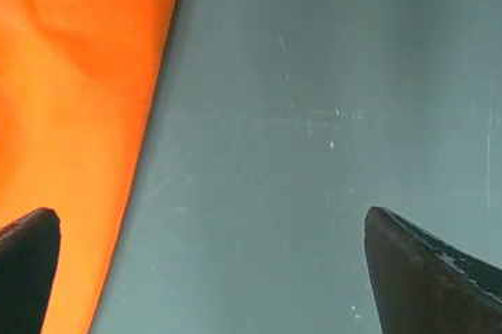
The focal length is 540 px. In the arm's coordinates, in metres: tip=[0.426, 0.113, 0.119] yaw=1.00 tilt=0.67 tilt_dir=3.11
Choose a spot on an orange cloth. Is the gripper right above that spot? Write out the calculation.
Orange cloth: pixel (14, 2)
Going straight down, the gripper lands at: (300, 127)
Error right in the picture ≈ -0.119 m
Error up in the picture ≈ 0.052 m
Picture right, in the arm's axes = (cos(yaw), sin(yaw)) = (cos(1.00), sin(1.00)) = (0.540, 0.841)
Picture up, in the arm's axes = (-sin(yaw), cos(yaw)) = (-0.841, 0.540)
Move = error right * picture right + error up * picture up = -0.119 * (0.540, 0.841) + 0.052 * (-0.841, 0.540) = (-0.108, -0.072) m
Goal = tip + move = (0.426, 0.113) + (-0.108, -0.072) = (0.318, 0.041) m
Distance to move = sqrt((-0.108)^2 + (-0.072)^2) = 0.130 m
Lined up (within 0.02 m)? 0.130 >= 0.02, so no
